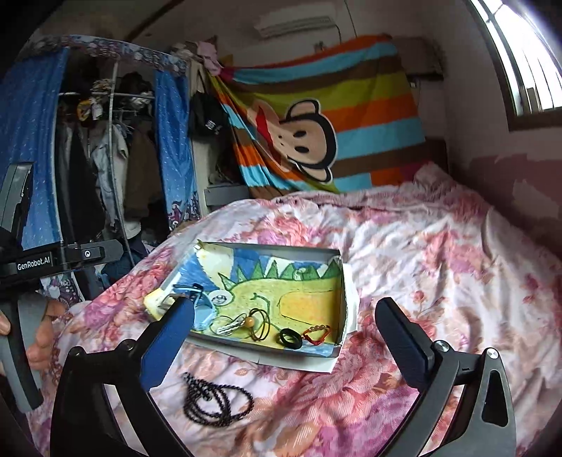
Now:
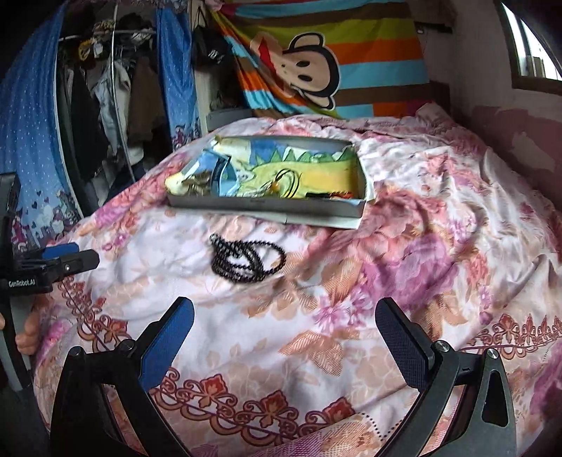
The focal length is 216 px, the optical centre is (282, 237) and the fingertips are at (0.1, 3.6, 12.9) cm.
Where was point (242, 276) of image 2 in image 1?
[209, 422]
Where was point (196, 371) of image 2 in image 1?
out of view
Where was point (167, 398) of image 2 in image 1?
out of view
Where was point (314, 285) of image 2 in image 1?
[266, 450]
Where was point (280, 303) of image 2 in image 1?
out of view
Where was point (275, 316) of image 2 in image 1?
out of view
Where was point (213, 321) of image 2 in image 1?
out of view
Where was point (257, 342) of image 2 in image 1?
out of view
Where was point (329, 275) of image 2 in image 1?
[283, 441]
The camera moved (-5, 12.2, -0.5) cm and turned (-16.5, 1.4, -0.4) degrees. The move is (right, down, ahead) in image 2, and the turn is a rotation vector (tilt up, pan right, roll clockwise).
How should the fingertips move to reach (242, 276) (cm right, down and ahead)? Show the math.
In image 1: (209, 422)
Lens distortion: too large to triangulate
Estimated depth ≈ 24.1 cm
Right of the camera = (x − centre x) × depth / focal length = (242 − 282) × 24.1 / 216 = -4.5 cm
Down from the camera = (y − centre y) × depth / focal length = (276 − 237) × 24.1 / 216 = 4.4 cm
From the fingertips = (right, down, depth) − fingertips = (-4.5, 4.4, 24.1) − (0.1, 3.6, 12.9) = (-4.6, 0.8, 11.2) cm
Between the fingers? no
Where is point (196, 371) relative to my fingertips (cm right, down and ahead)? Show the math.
In image 1: out of view, so can't triangulate
Estimated depth ≈ 13.5 cm
Right of the camera ≈ -6.7 cm
Down from the camera ≈ 10.4 cm
From the fingertips = (right, down, depth) − fingertips = (-6.7, 10.4, 13.5) − (0.1, 3.6, 12.9) = (-6.8, 6.8, 0.6) cm
Between the fingers? no
